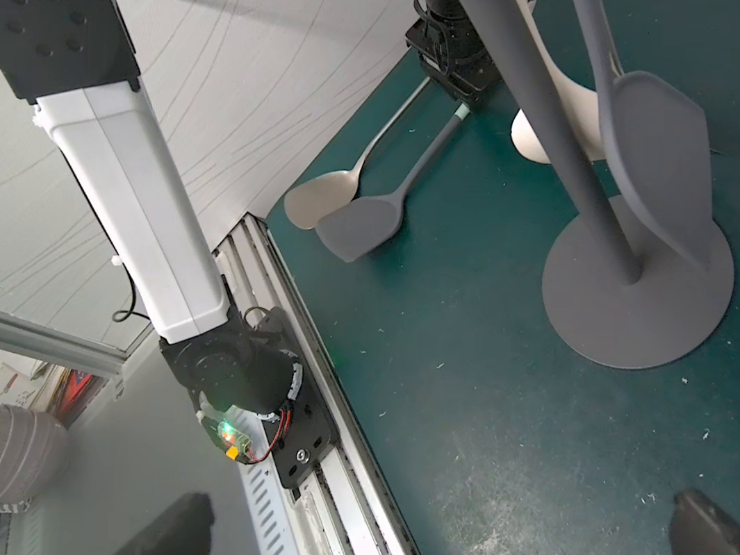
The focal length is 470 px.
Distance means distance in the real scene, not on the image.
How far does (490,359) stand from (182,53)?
1.686ft

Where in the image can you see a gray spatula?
(656, 164)

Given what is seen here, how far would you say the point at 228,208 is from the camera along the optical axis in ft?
2.432

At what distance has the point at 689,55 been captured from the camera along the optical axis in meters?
0.389

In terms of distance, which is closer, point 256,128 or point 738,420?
point 738,420

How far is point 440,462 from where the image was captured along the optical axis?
389 mm

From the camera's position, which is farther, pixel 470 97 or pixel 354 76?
pixel 354 76

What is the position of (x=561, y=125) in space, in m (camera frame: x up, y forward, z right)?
(0.070, 0.217, 0.095)

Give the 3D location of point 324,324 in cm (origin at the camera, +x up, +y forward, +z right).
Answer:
(-4.9, 54.9, -4.6)

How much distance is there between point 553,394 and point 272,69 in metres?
0.537

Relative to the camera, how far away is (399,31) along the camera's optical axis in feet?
2.222

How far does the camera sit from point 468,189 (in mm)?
494

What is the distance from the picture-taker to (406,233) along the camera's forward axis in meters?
0.528

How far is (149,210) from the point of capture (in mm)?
343

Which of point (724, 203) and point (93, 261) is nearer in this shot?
point (724, 203)

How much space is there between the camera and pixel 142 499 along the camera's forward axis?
61.7 cm

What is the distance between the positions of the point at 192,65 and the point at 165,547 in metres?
0.636

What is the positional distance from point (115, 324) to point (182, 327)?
0.446 m
